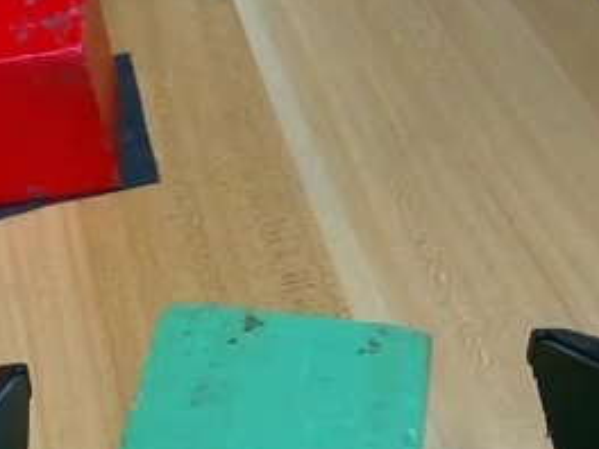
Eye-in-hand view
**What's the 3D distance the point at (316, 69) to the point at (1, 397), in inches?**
6 inches.

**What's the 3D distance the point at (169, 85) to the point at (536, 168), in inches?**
4 inches.

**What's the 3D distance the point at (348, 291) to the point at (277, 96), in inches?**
3 inches.

